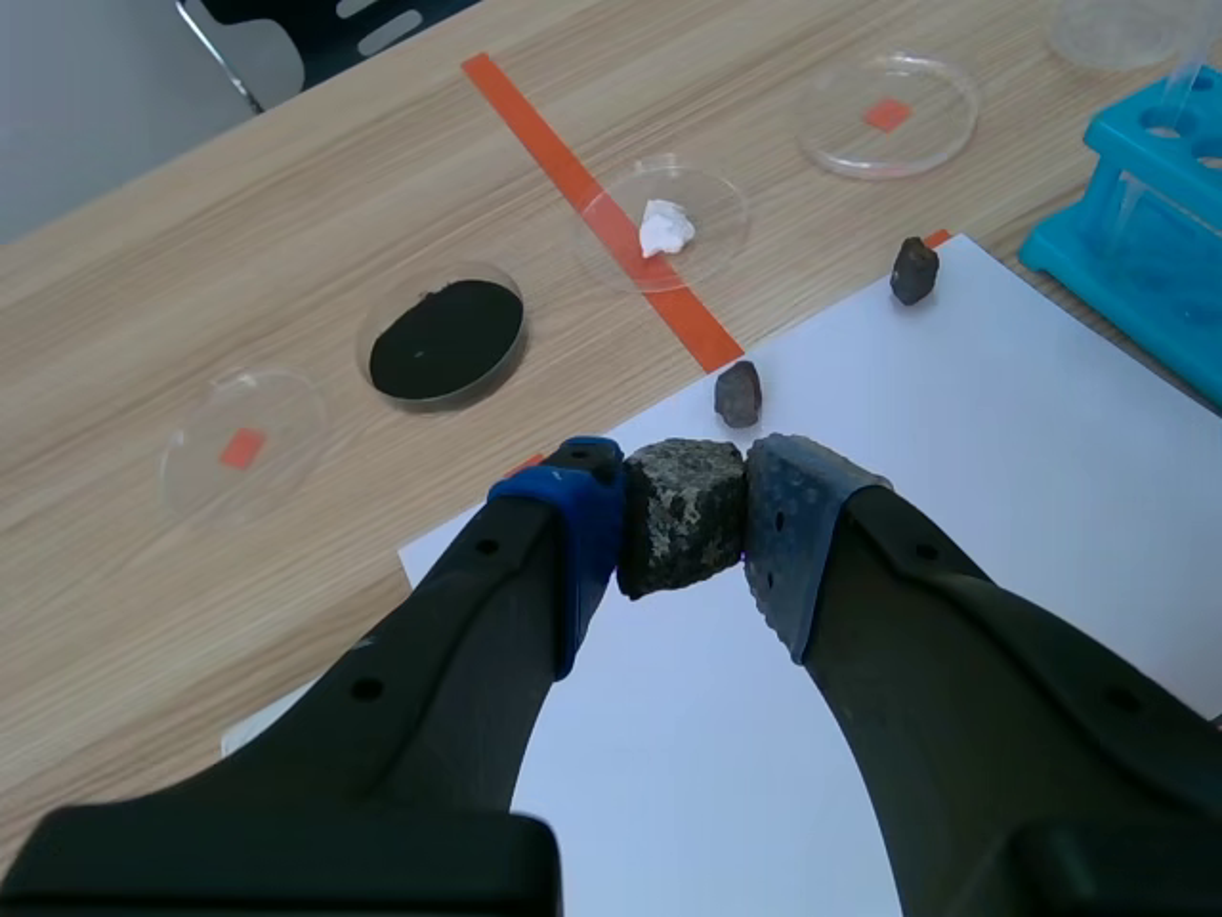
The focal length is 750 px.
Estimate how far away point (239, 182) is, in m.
0.488
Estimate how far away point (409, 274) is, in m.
0.411
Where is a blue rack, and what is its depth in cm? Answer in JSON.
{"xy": [1135, 247], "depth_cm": 29.7}
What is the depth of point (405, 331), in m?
0.387
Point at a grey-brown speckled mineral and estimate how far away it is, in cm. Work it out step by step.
Location: (684, 520)
Opposite edges: (678, 586), (688, 440)
Apparent span = √((688 - 678)² + (586 - 440)²) = 146 px
Real span ≈ 2.9 cm
Distance = focal length · real span / apparent span = 750 · 2.9 / 146 = 14.9 cm
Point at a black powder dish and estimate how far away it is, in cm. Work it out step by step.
Location: (455, 344)
Opposite edges: (389, 397), (518, 295)
Apparent span = √((518 - 389)² + (397 - 295)²) = 164 px
Real span ≈ 8.2 cm
Distance = focal length · real span / apparent span = 750 · 8.2 / 164 = 37.5 cm
